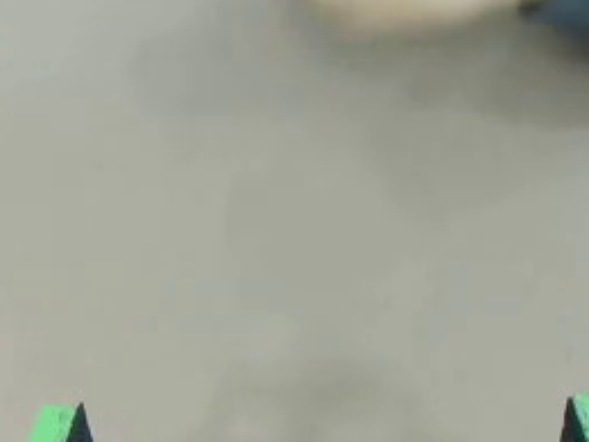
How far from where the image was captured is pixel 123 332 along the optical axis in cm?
45.5

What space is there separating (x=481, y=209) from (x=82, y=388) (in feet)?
0.824

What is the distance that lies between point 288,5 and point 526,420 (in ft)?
0.956

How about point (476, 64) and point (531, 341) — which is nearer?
point (531, 341)

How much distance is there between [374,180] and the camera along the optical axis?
1.570 feet

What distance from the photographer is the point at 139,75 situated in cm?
49.7

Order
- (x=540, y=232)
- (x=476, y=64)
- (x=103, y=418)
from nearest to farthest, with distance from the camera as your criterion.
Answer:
1. (x=103, y=418)
2. (x=540, y=232)
3. (x=476, y=64)

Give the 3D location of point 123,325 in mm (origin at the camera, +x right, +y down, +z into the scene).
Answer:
(-97, 59, 456)

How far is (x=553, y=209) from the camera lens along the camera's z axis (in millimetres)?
474

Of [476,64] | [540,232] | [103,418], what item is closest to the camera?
[103,418]

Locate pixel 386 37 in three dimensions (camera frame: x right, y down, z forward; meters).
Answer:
(0.057, -0.115, 0.504)

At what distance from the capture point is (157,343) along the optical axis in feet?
1.485

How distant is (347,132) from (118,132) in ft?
0.451

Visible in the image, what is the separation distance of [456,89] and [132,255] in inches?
8.61

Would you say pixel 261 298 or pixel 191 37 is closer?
pixel 261 298

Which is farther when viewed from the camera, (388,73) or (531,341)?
(388,73)

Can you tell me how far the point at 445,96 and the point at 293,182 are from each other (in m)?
0.108

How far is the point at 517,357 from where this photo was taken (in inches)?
17.70

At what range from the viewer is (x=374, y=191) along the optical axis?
47.7 centimetres

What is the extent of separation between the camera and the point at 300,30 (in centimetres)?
50.6

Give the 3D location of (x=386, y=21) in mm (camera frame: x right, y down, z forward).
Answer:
(48, -105, 425)

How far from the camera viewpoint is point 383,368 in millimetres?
449

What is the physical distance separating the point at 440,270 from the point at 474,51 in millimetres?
144
